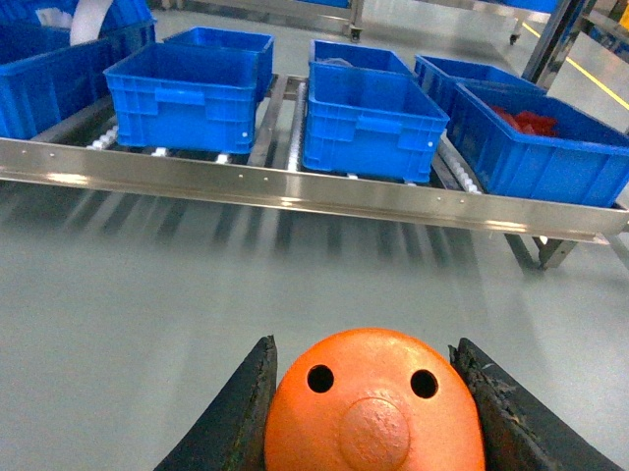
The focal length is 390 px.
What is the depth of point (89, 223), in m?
1.218
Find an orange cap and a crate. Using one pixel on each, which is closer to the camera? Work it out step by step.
Orange cap: at (370, 401), depth: about 7.3 cm
Crate: at (374, 125), depth: about 89.1 cm
Comparison: 7.3 < 89.1
Closer to the camera: orange cap
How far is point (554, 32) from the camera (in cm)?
139.1
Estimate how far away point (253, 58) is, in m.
1.220
